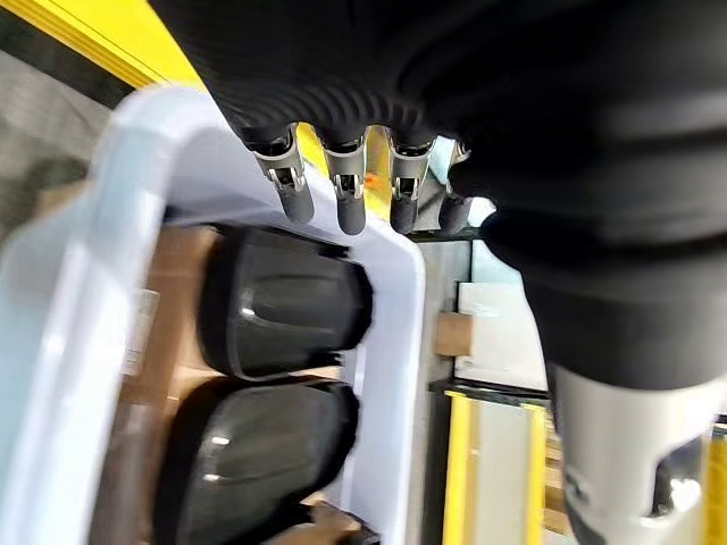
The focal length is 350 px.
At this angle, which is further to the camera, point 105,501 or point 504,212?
point 105,501

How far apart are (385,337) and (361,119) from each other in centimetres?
44.3

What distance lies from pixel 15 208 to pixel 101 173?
0.446 metres

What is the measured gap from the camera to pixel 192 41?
0.210ft

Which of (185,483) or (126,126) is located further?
(185,483)

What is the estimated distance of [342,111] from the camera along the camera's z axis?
0.259ft

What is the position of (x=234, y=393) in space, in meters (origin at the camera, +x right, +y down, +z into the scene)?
(-0.107, 0.078, 0.278)

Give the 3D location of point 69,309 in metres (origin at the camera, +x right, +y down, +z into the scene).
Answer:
(-0.143, 0.007, 0.169)

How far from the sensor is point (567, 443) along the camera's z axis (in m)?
0.075

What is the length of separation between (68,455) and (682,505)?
0.223 m

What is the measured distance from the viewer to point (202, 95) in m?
0.200

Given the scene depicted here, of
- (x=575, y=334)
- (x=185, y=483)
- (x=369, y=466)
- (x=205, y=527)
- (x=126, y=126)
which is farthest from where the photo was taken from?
(x=369, y=466)

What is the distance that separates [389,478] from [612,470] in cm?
44.9

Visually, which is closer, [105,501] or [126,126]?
[126,126]

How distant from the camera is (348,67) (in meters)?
0.064

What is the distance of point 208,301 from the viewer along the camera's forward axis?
0.275m

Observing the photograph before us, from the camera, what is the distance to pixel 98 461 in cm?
17.4

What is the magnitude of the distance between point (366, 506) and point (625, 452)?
47.6 centimetres

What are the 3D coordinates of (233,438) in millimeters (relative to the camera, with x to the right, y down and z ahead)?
(-121, 127, 313)

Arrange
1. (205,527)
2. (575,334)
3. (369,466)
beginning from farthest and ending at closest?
(369,466) > (205,527) > (575,334)

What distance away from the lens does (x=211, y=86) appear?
0.077 m

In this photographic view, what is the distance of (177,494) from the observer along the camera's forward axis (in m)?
0.246

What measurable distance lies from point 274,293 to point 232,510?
194 millimetres
